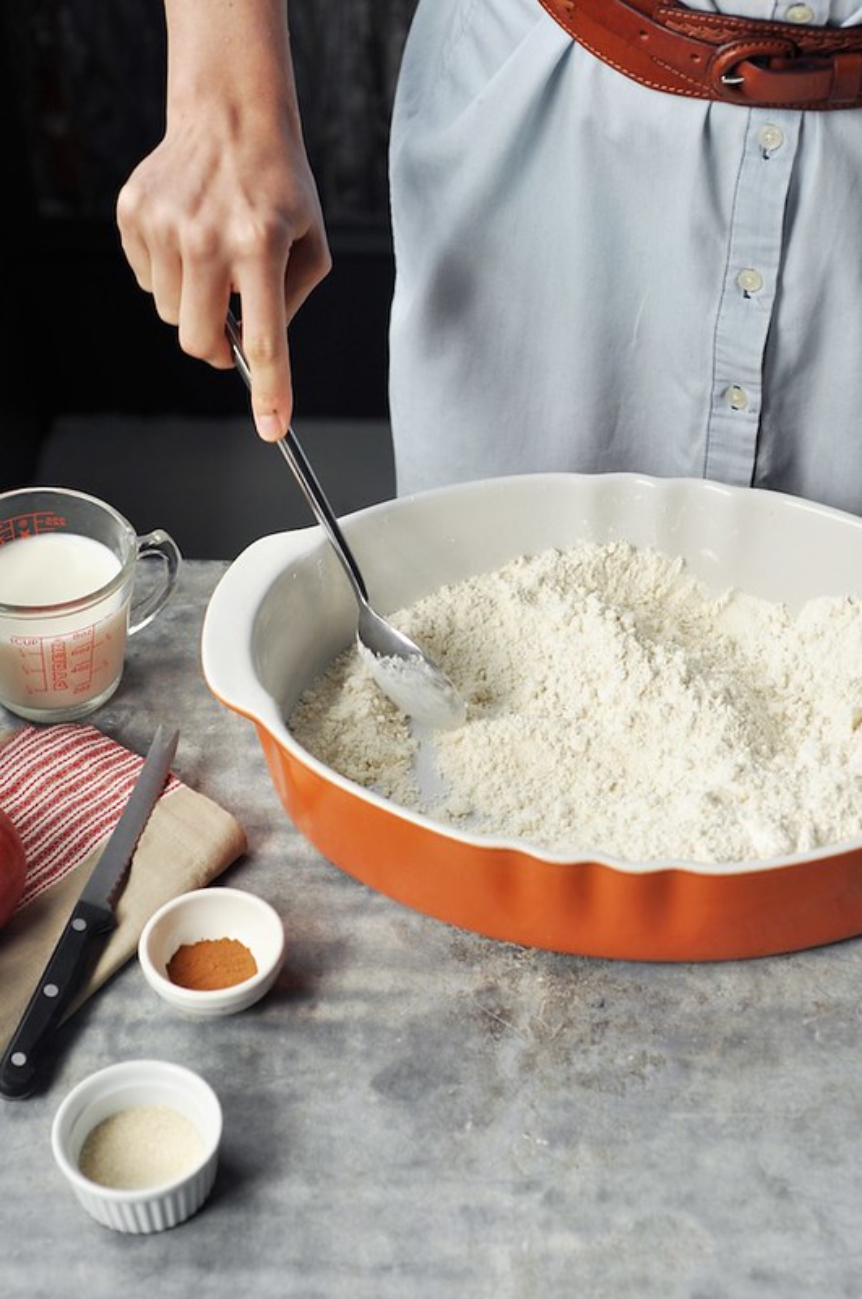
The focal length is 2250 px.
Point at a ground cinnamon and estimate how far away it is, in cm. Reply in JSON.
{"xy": [211, 965], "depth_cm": 95.9}
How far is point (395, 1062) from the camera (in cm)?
94.0
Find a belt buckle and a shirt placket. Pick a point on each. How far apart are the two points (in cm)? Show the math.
Belt buckle: pixel (747, 54), depth ≈ 105.6 cm
Shirt placket: pixel (750, 294), depth ≈ 113.9 cm
Difference in the image plane ≈ 10.0 cm
Depth difference = 113.9 - 105.6 = 8.3 cm
Total distance = sqrt(difference in the image plane^2 + depth difference^2) = sqrt(10.0^2 + 8.3^2) = 13.0 cm
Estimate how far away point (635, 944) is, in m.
0.966
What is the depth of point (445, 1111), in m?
0.923
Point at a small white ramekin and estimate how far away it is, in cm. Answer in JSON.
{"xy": [117, 1100], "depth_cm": 89.6}
